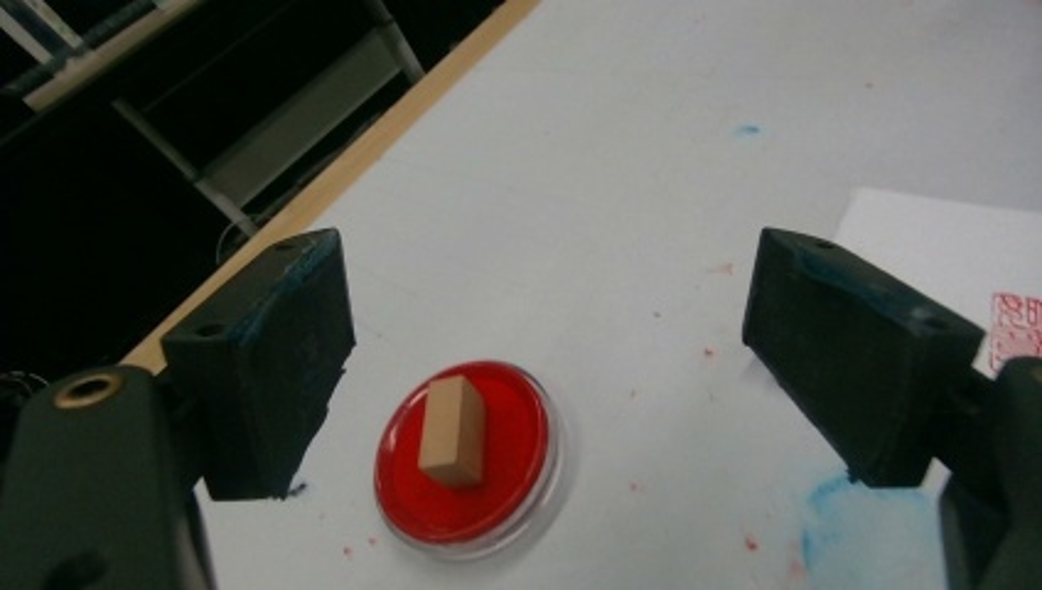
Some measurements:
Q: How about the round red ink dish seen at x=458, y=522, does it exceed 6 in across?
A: no
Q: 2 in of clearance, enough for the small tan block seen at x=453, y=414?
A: yes
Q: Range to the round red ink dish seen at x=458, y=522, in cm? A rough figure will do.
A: 19 cm
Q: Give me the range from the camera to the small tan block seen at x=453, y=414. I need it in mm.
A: 193 mm
